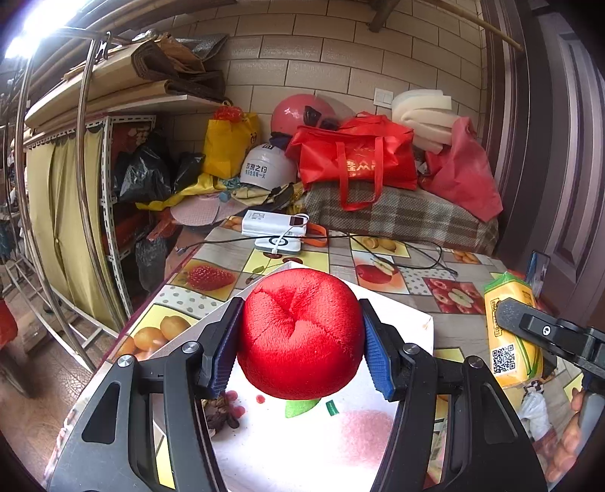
The depth of the spot at (124,206) is 763 mm.
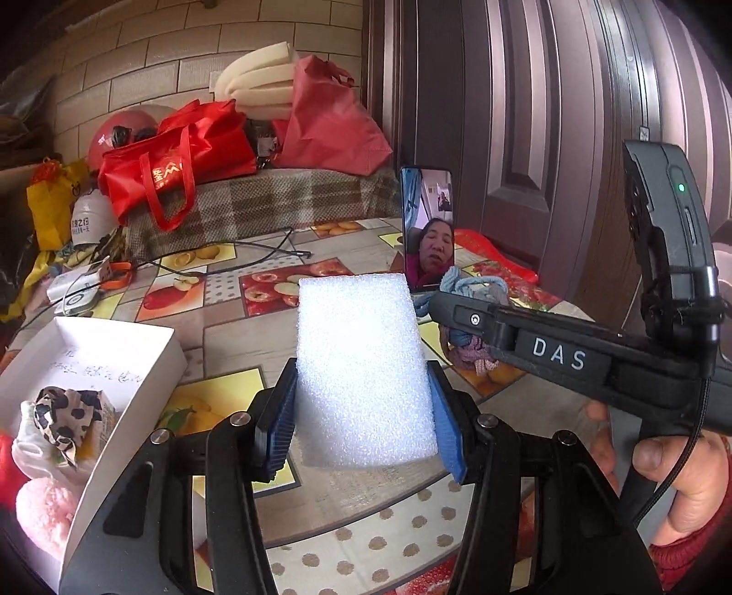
The depth of the spot at (588,219) is 424 mm.
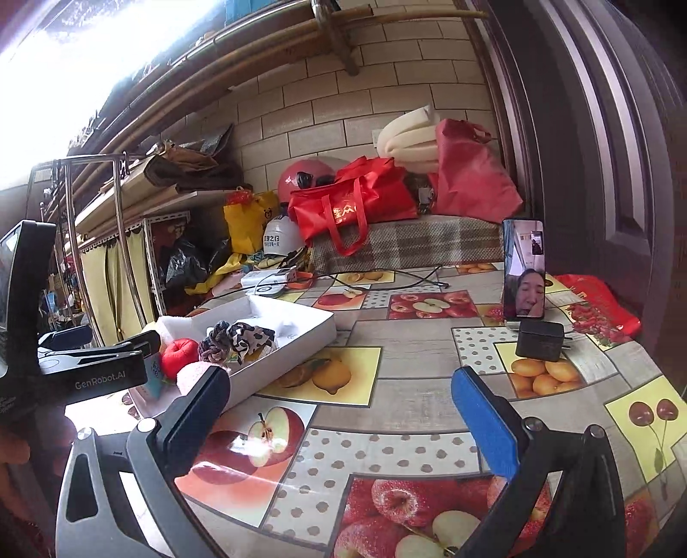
The depth of the spot at (427,338) is 367 mm.
